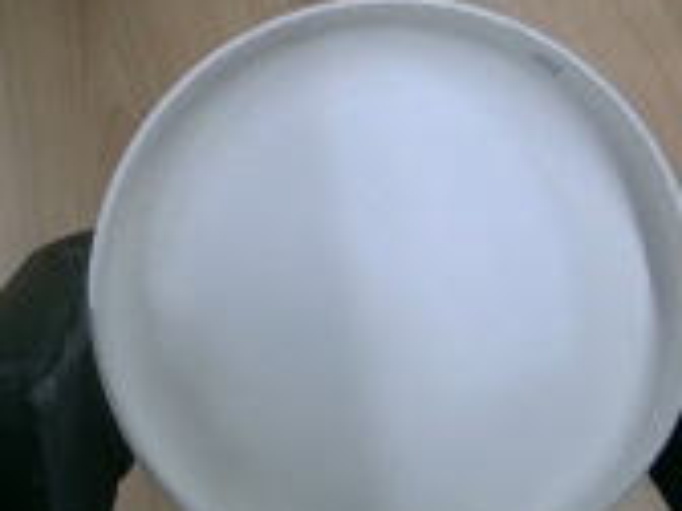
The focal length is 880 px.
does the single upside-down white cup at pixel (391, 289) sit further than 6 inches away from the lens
No
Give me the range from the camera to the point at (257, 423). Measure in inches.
3.1 inches
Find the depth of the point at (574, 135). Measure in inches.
3.3 inches
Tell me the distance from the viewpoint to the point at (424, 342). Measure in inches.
3.2 inches
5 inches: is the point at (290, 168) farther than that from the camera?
No
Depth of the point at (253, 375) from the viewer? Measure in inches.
3.1 inches
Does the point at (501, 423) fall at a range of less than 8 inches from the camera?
Yes
